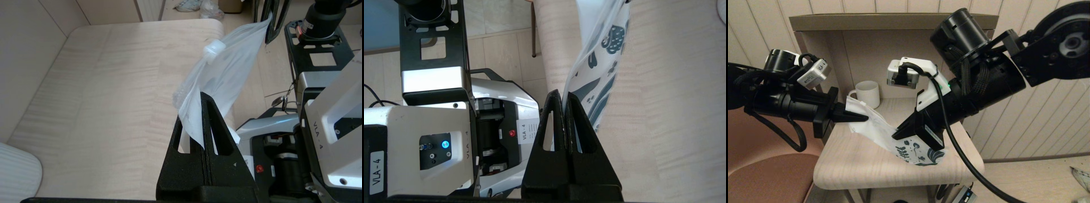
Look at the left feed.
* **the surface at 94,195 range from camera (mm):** 240
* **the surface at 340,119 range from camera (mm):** 416
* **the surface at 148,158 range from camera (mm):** 258
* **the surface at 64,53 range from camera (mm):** 395
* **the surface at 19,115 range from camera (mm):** 314
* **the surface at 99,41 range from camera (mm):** 404
